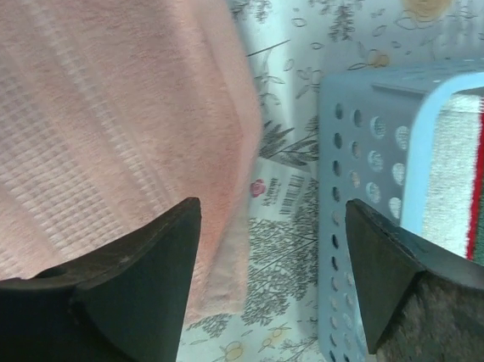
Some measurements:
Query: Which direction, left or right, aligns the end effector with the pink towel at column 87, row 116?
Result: left
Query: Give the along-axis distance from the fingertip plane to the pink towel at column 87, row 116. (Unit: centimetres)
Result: about 3cm
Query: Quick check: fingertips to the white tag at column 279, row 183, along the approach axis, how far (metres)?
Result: about 0.04m
